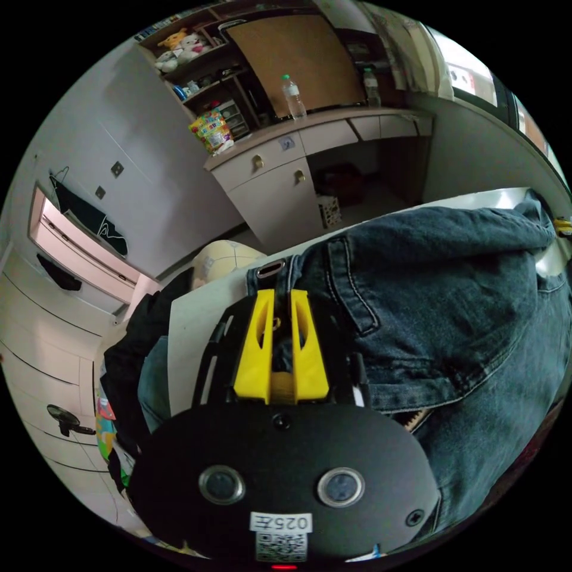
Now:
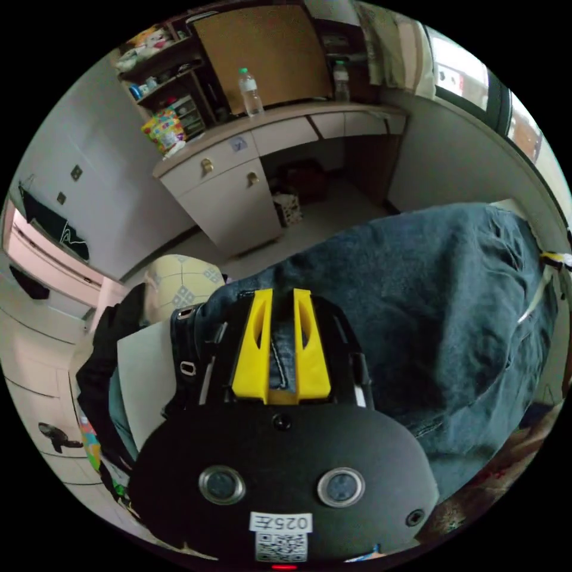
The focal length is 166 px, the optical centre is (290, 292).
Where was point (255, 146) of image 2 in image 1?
[302, 146]
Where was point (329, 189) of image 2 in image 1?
[366, 193]
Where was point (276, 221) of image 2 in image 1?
[319, 221]
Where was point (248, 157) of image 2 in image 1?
[295, 155]
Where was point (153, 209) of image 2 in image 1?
[196, 208]
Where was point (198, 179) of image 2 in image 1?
[249, 174]
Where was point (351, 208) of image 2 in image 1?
[388, 210]
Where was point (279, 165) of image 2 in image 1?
[318, 169]
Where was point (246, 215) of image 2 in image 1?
[292, 213]
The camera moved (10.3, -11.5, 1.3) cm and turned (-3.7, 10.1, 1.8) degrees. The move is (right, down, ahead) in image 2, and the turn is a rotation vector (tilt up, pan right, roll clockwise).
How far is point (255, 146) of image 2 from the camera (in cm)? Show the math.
In image 1: (302, 146)
Lens distortion: too large to triangulate
Estimated depth ≈ 68.1 cm
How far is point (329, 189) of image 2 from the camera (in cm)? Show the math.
In image 1: (366, 193)
Lens distortion: too large to triangulate
Estimated depth ≈ 162.2 cm
